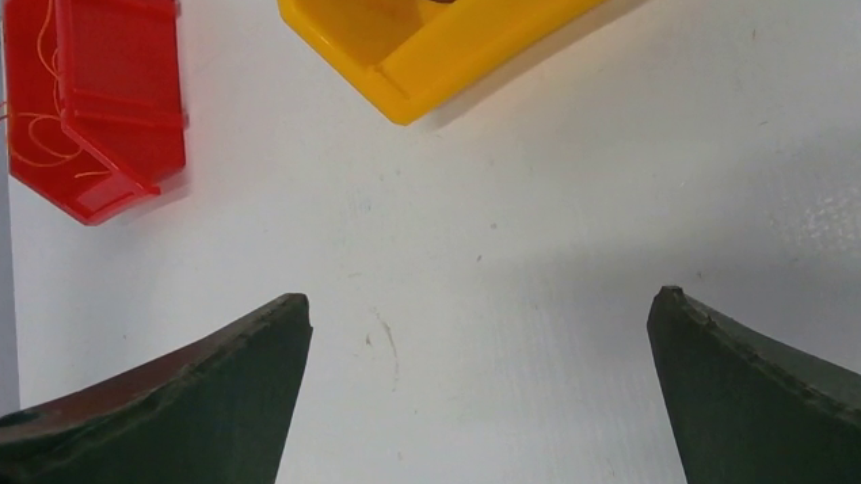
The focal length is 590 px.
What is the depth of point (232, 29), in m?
0.399
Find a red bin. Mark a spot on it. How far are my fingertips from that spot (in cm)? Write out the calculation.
Where the fingertips would meet: at (472, 294), depth ≈ 14.9 cm
Red bin: at (87, 10), depth ≈ 39.5 cm
Forward = object depth − fingertip depth = 39.5 − 14.9 = 24.6 cm
Right of the fingertips ≈ -26.2 cm
Down from the fingertips ≈ -16.2 cm
Total distance = √(forward² + right² + down²) = √(24.6² + (-26.2)² + (-16.2)²) = 39.4 cm
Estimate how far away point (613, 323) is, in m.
0.227
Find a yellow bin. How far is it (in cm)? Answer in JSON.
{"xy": [410, 46], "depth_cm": 23.5}
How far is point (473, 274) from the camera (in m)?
0.269
